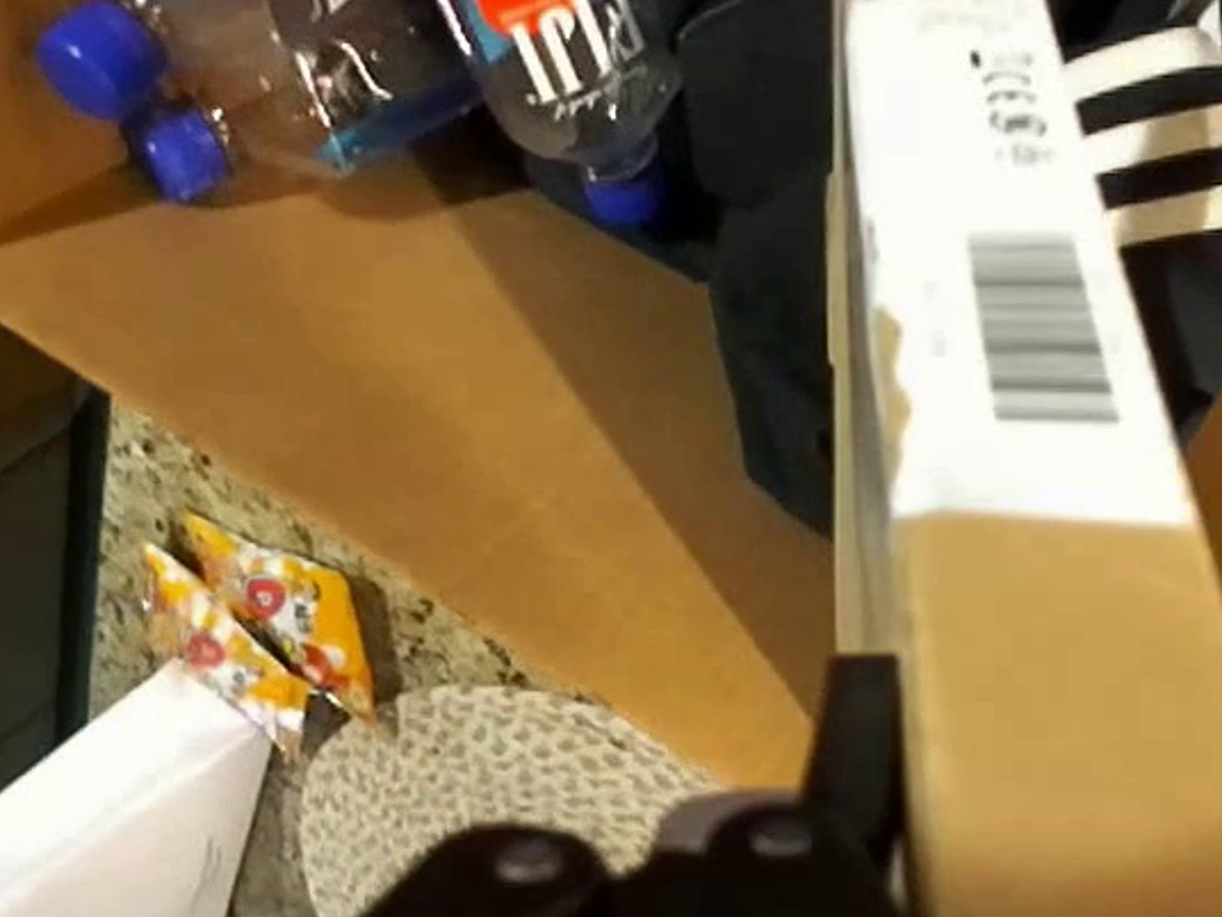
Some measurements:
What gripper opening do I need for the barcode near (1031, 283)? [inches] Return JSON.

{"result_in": 0.5}

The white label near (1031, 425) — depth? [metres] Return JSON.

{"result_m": 0.162}

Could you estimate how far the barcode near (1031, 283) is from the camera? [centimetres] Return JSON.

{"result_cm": 17.6}

